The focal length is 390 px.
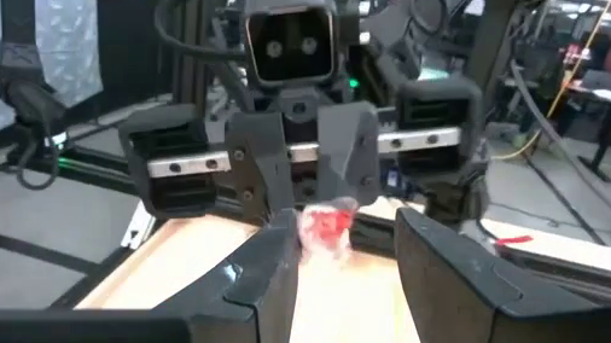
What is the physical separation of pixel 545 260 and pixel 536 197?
2.911m

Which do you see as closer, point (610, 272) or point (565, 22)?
point (610, 272)

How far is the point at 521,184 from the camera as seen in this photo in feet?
10.597

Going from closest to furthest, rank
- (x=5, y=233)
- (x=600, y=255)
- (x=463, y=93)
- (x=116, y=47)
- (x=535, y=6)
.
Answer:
(x=463, y=93) → (x=535, y=6) → (x=600, y=255) → (x=5, y=233) → (x=116, y=47)

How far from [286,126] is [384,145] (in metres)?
0.053

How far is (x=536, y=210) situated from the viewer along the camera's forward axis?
279.4 centimetres

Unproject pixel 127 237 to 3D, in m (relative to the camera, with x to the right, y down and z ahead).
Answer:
(-0.211, 0.078, 0.473)

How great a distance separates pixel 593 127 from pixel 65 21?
15.371 feet

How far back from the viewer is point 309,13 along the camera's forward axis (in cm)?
19.1

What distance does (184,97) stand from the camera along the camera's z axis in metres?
0.502

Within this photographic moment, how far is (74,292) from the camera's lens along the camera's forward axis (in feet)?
1.283

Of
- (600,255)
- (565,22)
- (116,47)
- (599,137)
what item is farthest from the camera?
(599,137)

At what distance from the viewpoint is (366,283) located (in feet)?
1.552

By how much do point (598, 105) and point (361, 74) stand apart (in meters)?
4.520

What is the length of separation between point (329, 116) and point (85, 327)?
163 mm

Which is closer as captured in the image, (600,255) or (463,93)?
(463,93)

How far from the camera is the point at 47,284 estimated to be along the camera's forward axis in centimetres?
157.5

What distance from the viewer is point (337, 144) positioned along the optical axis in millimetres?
182

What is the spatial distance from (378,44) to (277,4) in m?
0.131

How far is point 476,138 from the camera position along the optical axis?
210 millimetres

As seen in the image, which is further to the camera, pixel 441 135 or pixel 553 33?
pixel 553 33

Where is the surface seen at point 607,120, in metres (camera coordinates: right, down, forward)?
(3.006, -0.509, 3.763)

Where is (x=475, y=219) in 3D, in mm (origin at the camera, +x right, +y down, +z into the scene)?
(214, 60, 489)
